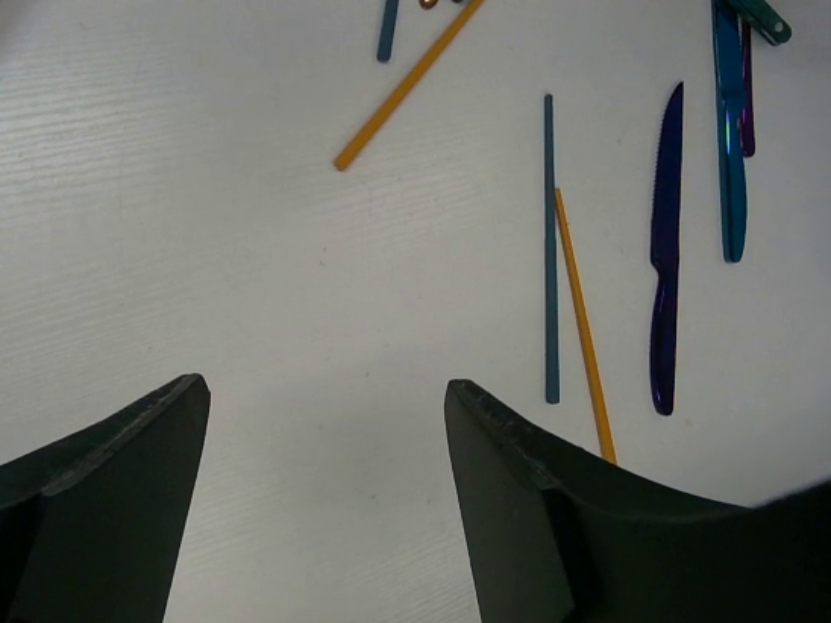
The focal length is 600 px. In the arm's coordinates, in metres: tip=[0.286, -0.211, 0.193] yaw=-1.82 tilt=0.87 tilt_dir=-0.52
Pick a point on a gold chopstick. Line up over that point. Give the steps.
Gold chopstick: pixel (425, 62)
Going straight down, the gripper lands at: (241, 336)
Error right in the picture ≈ 0.100 m
Error up in the picture ≈ 0.150 m
Picture right, in the arm's axes = (cos(yaw), sin(yaw)) = (cos(-1.82), sin(-1.82)) = (-0.247, -0.969)
Picture up, in the arm's axes = (-sin(yaw), cos(yaw)) = (0.969, -0.247)
Move = error right × picture right + error up × picture up = 0.100 × (-0.247, -0.969) + 0.150 × (0.969, -0.247) = (0.121, -0.134) m
Target = tip + move = (0.286, -0.211) + (0.121, -0.134) = (0.407, -0.345) m
Length of the move = √(0.121² + (-0.134)²) = 0.181 m
Lined up already (within 0.02 m)? 0.181 ≥ 0.02, so no
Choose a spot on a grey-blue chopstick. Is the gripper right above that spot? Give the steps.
Grey-blue chopstick: pixel (551, 252)
Going straight down, the gripper lands at: (241, 336)
Error right in the picture ≈ 0.184 m
Error up in the picture ≈ 0.047 m
Picture right, in the arm's axes = (cos(yaw), sin(yaw)) = (cos(-1.82), sin(-1.82)) = (-0.247, -0.969)
Picture up, in the arm's axes = (-sin(yaw), cos(yaw)) = (0.969, -0.247)
Move = error right × picture right + error up × picture up = 0.184 × (-0.247, -0.969) + 0.047 × (0.969, -0.247) = (0.000, -0.190) m
Target = tip + move = (0.286, -0.211) + (0.000, -0.190) = (0.286, -0.401) m
Length of the move = √(0.000² + (-0.190)²) = 0.190 m
Lined up (within 0.02 m)? 0.190 ≥ 0.02, so no
